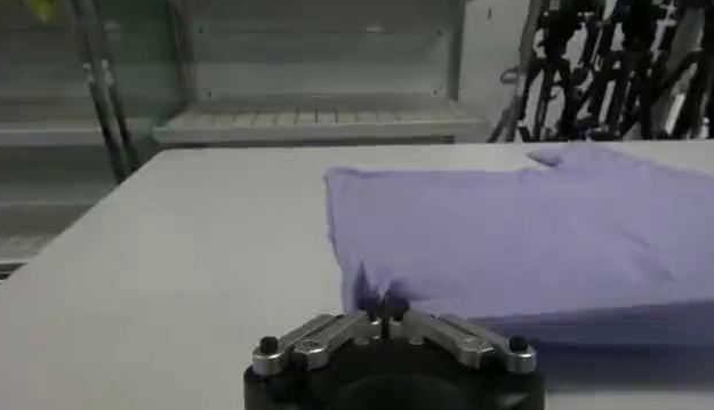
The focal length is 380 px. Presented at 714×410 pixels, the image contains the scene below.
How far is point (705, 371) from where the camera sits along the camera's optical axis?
24.3cm

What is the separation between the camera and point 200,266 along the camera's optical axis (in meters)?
0.344

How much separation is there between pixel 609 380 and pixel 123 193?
0.536 metres

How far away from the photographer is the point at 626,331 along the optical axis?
25.8 centimetres

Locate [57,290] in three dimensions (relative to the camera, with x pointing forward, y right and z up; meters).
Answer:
(0.312, -0.250, -0.072)

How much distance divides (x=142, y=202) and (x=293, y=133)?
1.973 ft

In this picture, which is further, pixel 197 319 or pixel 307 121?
pixel 307 121

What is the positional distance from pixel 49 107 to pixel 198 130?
1.843 ft

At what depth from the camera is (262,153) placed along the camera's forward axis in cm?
62.3

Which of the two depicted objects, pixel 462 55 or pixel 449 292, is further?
pixel 462 55

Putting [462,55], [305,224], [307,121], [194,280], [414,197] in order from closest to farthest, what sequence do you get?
[194,280] → [305,224] → [414,197] → [307,121] → [462,55]

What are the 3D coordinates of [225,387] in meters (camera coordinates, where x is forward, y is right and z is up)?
(0.233, -0.082, -0.114)

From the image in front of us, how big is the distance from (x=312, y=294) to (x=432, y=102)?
42.87 inches

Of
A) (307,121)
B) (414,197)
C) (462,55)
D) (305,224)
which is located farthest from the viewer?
(462,55)

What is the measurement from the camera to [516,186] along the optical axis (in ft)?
1.642

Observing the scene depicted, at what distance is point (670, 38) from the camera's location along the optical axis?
1.334 m

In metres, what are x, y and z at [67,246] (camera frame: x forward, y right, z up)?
(0.371, -0.286, -0.041)

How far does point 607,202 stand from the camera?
0.462 metres

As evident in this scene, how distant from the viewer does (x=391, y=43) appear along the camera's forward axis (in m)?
1.288

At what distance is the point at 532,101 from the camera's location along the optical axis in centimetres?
126.9

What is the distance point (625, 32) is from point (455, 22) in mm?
527

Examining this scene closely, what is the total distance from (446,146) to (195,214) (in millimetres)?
423

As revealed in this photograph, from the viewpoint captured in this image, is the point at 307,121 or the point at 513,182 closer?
the point at 513,182
